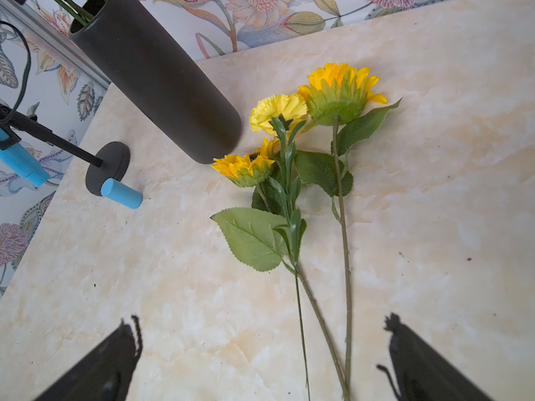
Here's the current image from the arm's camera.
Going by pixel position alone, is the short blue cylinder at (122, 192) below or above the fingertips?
In the photo, the short blue cylinder at (122, 192) is above the fingertips.
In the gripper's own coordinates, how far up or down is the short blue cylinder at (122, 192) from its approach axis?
For the arm to point straight at the short blue cylinder at (122, 192), its up/down shift in gripper coordinates is 9.5cm down.
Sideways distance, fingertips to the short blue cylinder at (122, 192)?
The lateral offset of the short blue cylinder at (122, 192) from the gripper fingertips is 22.9cm to the left.
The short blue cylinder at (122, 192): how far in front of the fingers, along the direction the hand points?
Along the gripper's pointing direction, the short blue cylinder at (122, 192) lies ahead of the fingertips by 31.4cm.
